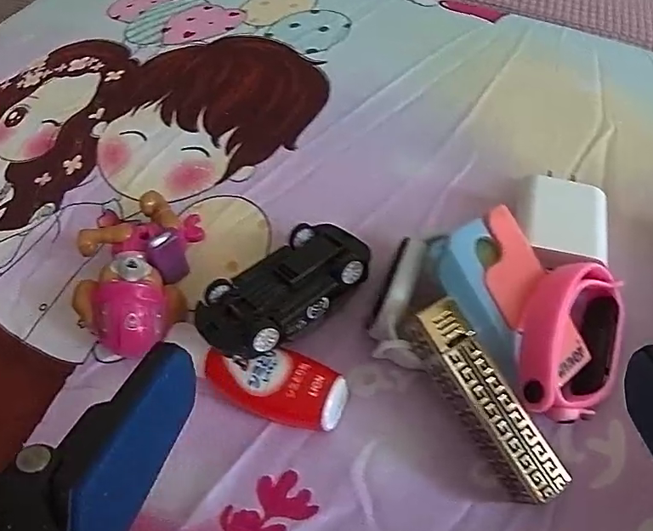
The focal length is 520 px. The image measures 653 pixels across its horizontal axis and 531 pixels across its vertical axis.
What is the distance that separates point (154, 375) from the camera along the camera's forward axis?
0.327 ft

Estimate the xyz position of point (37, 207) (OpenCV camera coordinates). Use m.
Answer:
(-0.171, -0.029, 0.274)

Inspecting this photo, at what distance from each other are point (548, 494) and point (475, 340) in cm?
6.1

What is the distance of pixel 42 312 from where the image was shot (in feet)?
0.766

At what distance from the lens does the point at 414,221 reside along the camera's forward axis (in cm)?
23.9

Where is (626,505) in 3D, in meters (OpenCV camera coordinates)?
(0.106, 0.094, 0.157)

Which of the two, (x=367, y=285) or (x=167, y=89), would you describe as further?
(x=167, y=89)

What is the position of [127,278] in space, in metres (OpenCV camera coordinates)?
(-0.081, 0.007, 0.204)

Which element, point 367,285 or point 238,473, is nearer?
point 238,473

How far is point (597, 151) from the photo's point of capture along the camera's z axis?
24.9cm

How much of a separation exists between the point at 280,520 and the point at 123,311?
0.096m

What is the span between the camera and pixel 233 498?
18.0 cm

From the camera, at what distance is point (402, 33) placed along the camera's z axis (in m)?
0.325

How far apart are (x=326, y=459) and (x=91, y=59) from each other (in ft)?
1.060

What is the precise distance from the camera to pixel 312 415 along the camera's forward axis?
0.596 feet

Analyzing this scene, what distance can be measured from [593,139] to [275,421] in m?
0.217

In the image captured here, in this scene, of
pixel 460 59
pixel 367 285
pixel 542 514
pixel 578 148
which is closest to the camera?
pixel 542 514

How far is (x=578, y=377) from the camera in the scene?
181 millimetres

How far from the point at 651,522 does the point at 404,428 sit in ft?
0.339

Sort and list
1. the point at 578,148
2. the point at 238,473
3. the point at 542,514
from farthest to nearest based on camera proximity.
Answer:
the point at 578,148 > the point at 238,473 > the point at 542,514

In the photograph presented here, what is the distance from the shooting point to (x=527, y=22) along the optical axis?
334 mm

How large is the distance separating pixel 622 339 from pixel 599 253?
39 mm

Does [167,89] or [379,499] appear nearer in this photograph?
[379,499]
